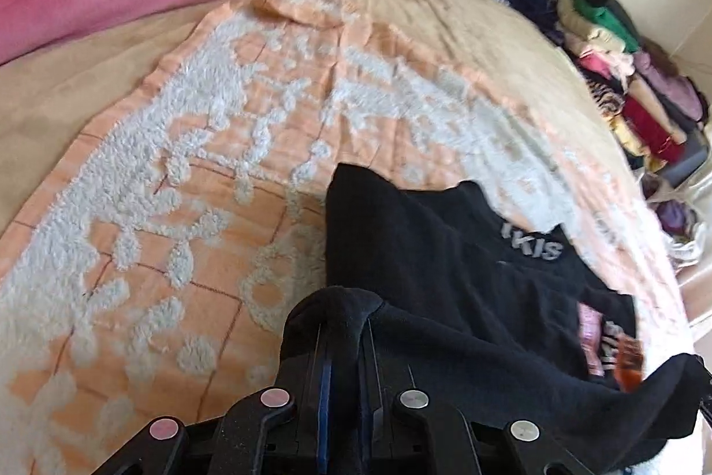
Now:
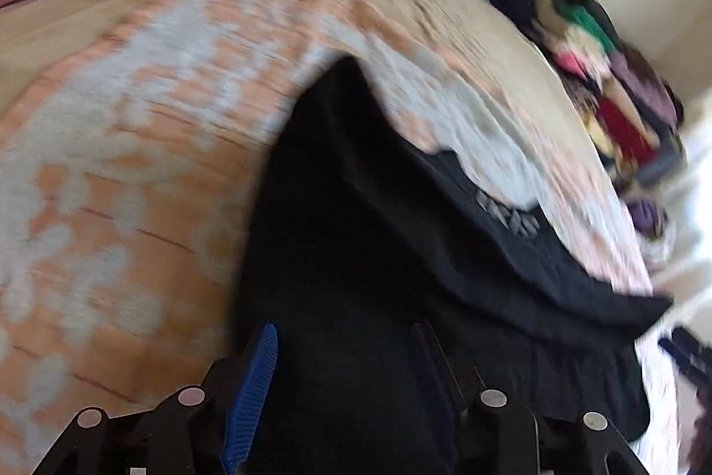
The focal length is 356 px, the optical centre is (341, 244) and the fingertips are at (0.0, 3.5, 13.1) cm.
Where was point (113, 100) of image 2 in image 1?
[153, 155]
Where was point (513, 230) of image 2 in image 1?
[536, 255]
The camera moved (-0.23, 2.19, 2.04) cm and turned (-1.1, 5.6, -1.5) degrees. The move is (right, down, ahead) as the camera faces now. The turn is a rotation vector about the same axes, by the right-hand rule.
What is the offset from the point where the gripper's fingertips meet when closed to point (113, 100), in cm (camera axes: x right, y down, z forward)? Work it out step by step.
Same point in image 1: (153, 155)
Lens distortion: too large to triangulate
Estimated depth ≈ 17.2 cm
Right of the camera ≈ -13.9 cm
Down from the camera ≈ -8.8 cm
Offset = (right, down, depth) - fingertips = (-13.9, -8.8, 17.2) - (0.0, 3.5, 13.1) = (-13.9, -12.3, 4.1) cm
Between the fingers? no
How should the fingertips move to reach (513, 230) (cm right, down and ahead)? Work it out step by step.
Same point in image 1: (536, 255)
Lens distortion: too large to triangulate
Estimated depth ≈ 28.2 cm
Right of the camera ≈ 14.9 cm
Down from the camera ≈ -1.2 cm
Offset = (right, down, depth) - fingertips = (14.9, -1.2, 28.2) - (0.0, 3.5, 13.1) = (14.9, -4.7, 15.1) cm
Between the fingers? no
